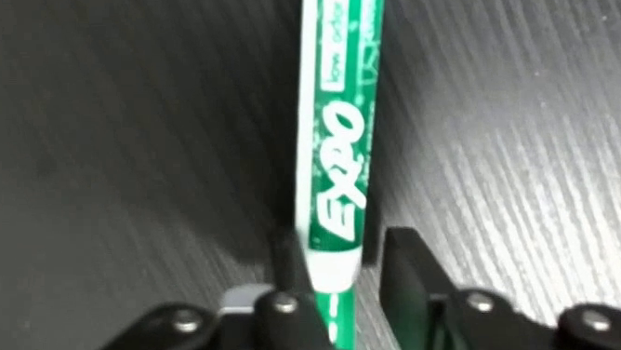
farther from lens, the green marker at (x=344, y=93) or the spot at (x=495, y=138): the spot at (x=495, y=138)
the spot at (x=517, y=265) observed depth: 19 centimetres
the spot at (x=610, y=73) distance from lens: 17 centimetres
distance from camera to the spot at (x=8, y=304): 17 centimetres
